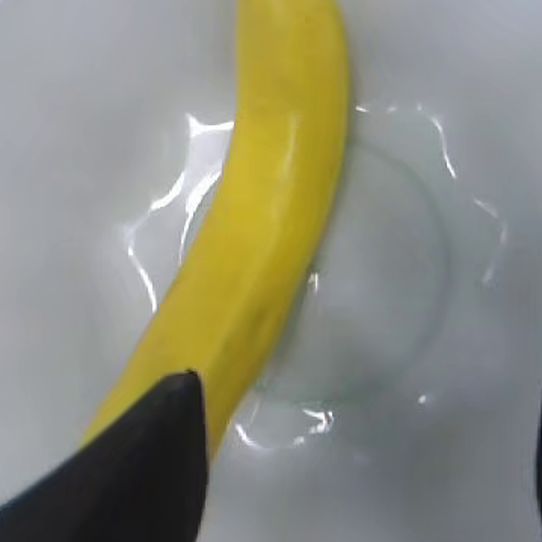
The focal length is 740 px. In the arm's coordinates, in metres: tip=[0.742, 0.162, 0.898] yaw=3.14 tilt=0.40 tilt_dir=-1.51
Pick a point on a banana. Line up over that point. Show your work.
Banana: pixel (218, 323)
Where the gripper would land: (372, 347)
Gap right in the picture: about -0.041 m
Gap up in the picture: about 0.011 m
Picture right, in the arm's axes = (cos(yaw), sin(yaw)) = (cos(3.14), sin(3.14)) = (-1.000, 0.002)
Picture up, in the arm's axes = (-sin(yaw), cos(yaw)) = (-0.002, -1.000)
Move = gap right * picture right + gap up * picture up = -0.041 * (-1.000, 0.002) + 0.011 * (-0.002, -1.000) = (0.041, -0.011) m
Target = tip + move = (0.742, 0.162) + (0.041, -0.011) = (0.783, 0.151) m
Length of the move = sqrt(0.041^2 + (-0.011)^2) = 0.042 m
Lined up already (within 0.02 m)? 0.042 >= 0.02, so no
